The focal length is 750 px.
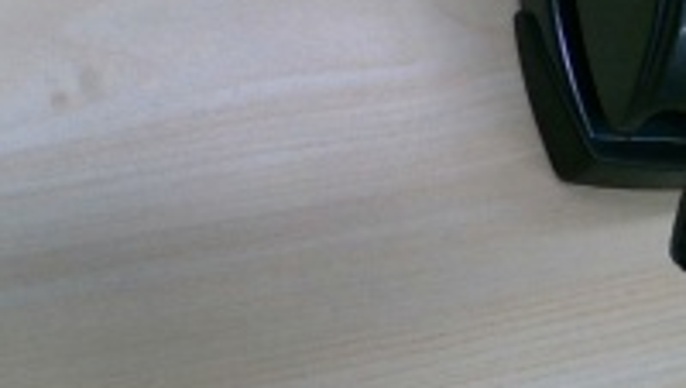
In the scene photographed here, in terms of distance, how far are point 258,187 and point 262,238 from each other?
13 mm

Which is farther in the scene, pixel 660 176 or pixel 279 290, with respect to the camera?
pixel 660 176

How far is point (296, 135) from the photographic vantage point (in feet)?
0.625

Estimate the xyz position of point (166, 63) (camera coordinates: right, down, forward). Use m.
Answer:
(-0.045, -0.033, 0.186)

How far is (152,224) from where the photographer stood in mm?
174

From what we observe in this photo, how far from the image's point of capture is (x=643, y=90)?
180 millimetres

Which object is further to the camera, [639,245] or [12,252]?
[639,245]

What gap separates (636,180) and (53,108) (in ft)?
0.498

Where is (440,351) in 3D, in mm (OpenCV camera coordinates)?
(23, 37, 187)

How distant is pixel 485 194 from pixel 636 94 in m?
0.044

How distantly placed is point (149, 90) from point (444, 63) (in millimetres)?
82

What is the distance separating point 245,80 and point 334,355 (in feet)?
0.234

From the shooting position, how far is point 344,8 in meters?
0.205

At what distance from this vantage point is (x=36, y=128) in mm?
172

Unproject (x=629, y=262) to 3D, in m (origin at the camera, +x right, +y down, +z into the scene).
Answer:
(0.075, 0.017, 0.208)

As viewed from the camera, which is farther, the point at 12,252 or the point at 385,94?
the point at 385,94

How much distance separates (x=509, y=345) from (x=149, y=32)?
12.0cm

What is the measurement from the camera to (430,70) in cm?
20.7

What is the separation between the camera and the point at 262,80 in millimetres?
192

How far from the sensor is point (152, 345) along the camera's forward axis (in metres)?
0.167

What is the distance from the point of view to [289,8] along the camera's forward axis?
0.200 meters
